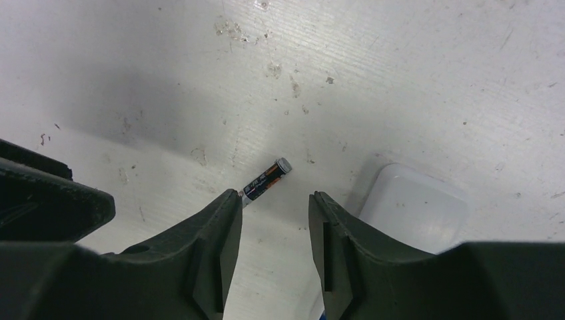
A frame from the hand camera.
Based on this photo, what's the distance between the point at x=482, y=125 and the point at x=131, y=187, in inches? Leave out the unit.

9

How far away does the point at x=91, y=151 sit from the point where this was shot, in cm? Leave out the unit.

20

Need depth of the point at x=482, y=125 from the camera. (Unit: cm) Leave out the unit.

17

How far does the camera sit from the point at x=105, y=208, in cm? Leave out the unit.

13

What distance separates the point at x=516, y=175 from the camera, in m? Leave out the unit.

0.17

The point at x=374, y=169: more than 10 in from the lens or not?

Nope.

